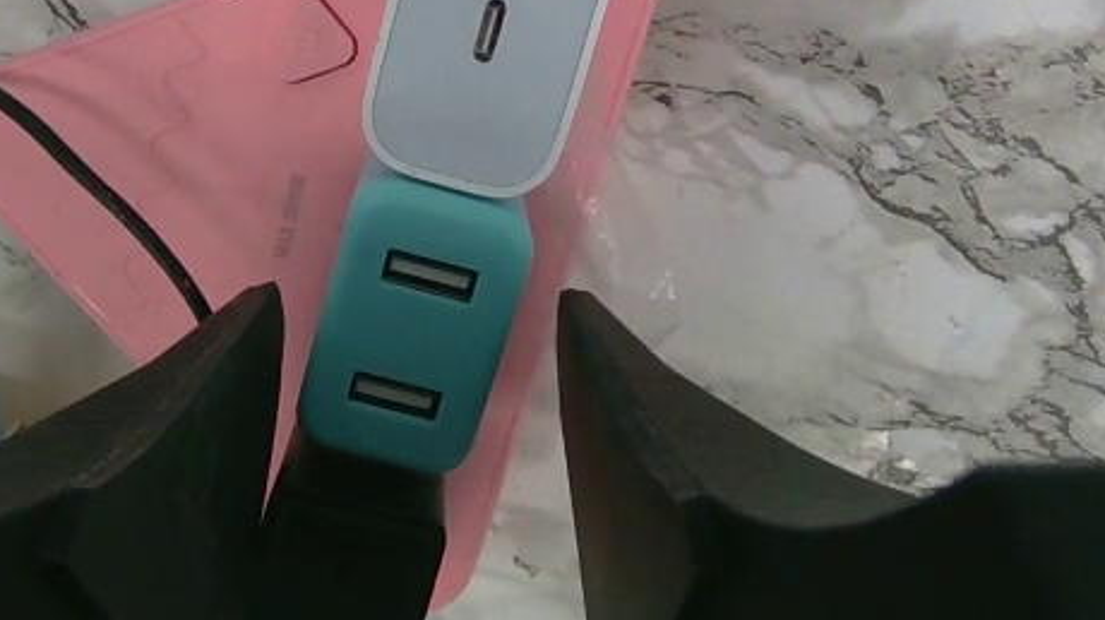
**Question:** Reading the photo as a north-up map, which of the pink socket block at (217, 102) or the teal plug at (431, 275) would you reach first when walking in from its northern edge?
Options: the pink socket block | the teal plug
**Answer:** the pink socket block

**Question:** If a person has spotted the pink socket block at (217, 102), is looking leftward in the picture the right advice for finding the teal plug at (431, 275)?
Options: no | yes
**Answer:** no

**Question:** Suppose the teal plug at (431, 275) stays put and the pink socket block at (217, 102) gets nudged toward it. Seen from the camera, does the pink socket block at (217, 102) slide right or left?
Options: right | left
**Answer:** right

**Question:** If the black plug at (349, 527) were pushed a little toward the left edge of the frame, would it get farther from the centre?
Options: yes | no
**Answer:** yes

